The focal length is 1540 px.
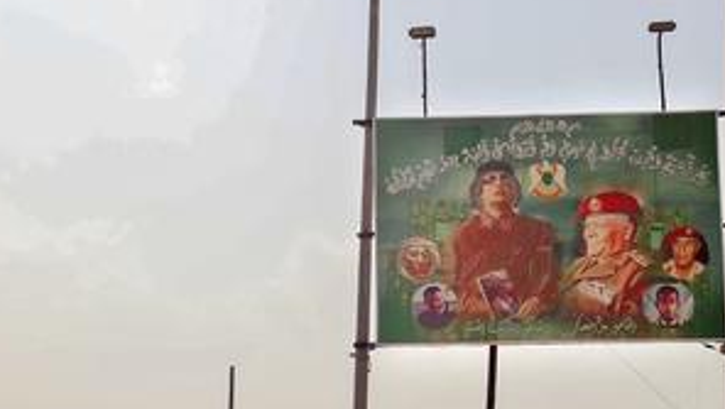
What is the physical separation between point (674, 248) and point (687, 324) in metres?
0.84

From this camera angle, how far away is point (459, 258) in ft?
60.3

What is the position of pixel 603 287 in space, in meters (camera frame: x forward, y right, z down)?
(17.48, 2.65, 0.92)

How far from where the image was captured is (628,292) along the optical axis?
17461 millimetres

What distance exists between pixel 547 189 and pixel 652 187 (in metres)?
1.18

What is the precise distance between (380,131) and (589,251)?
306 centimetres

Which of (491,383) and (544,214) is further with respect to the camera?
(491,383)

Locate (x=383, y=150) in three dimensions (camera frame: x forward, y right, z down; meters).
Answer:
(19.02, 0.25, -0.66)

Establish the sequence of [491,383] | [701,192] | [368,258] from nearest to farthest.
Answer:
1. [368,258]
2. [701,192]
3. [491,383]

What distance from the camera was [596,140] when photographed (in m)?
18.1

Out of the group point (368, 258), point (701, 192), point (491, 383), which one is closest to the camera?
point (368, 258)

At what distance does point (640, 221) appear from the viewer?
17.6 metres

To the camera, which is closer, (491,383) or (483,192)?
(483,192)

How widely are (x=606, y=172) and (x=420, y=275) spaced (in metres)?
2.52

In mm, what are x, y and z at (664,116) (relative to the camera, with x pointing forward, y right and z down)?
(17838, 3393, -1000)

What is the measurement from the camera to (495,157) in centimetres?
1845

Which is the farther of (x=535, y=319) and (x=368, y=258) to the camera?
(x=535, y=319)

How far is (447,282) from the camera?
18647 millimetres

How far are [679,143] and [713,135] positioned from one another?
381 mm

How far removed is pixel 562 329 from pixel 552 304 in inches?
11.4

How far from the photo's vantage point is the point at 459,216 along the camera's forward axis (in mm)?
18121

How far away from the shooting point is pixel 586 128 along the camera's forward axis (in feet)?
59.7

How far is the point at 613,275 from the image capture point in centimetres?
1758
